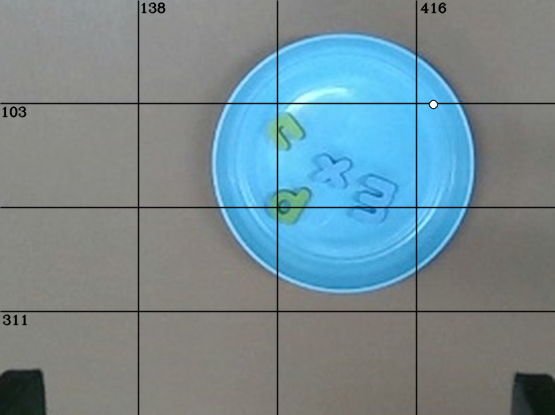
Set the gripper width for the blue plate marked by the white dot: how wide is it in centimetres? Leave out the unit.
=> 20.1
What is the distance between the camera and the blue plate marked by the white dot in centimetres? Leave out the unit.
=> 60.9
